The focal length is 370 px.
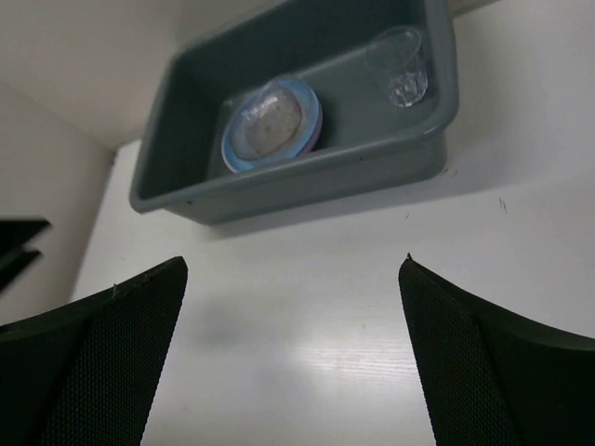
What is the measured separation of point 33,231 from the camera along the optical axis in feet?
1.250

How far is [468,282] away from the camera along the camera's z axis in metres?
0.431

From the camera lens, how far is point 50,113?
89.3 centimetres

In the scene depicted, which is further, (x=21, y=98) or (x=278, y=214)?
(x=21, y=98)

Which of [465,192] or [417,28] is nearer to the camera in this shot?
[465,192]

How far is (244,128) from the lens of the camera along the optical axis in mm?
691

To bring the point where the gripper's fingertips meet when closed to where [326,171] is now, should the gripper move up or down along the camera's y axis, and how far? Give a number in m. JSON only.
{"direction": "up", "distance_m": 0.082}

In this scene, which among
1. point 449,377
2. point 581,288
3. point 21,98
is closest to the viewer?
point 449,377

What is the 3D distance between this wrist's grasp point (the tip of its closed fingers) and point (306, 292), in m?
0.387

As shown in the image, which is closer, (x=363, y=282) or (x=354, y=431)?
(x=354, y=431)

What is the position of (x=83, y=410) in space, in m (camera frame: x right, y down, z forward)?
(-0.051, 0.043, 0.082)

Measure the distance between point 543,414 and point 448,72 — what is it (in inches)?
15.31

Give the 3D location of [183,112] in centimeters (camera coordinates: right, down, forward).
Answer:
(-23.9, -21.0, 71.2)

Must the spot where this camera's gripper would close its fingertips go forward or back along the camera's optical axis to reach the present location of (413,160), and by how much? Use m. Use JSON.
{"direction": "forward", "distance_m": 0.298}

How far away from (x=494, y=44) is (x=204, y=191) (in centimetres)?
48.4

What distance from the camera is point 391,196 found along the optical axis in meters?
0.524

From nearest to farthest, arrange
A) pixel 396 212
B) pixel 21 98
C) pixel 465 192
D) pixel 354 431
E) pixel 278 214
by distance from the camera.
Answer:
1. pixel 354 431
2. pixel 465 192
3. pixel 396 212
4. pixel 278 214
5. pixel 21 98

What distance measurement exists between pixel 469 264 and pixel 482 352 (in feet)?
1.289

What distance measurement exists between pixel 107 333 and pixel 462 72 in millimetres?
598

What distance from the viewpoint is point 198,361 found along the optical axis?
56.8cm

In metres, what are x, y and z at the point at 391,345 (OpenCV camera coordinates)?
(0.105, 0.152, 0.443)

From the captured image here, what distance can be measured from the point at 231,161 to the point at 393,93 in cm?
29.8

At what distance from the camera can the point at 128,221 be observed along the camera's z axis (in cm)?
80.5

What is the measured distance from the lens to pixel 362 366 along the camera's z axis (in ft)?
1.474

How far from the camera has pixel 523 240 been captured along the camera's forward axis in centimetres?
42.0

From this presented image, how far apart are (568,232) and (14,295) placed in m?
0.985

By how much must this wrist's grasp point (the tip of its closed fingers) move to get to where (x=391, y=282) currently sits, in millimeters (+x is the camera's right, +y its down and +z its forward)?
(118, 62, 325)
